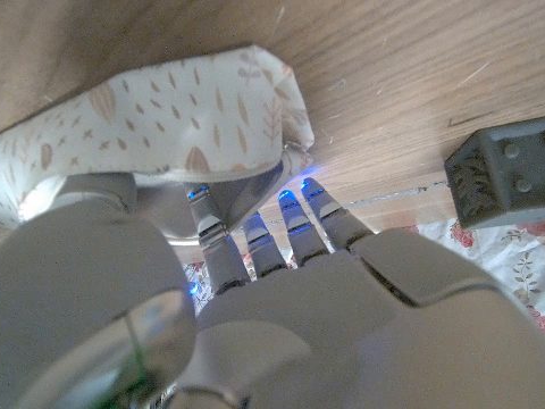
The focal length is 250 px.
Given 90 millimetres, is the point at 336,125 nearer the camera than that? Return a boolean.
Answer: false
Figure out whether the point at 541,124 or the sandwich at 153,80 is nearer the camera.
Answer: There isn't a sandwich in this view.
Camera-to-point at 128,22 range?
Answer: Its depth is about 80 millimetres.
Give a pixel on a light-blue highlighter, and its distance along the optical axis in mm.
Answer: I can't tell, because I don't see any light-blue highlighter.
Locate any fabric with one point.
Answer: 156,119
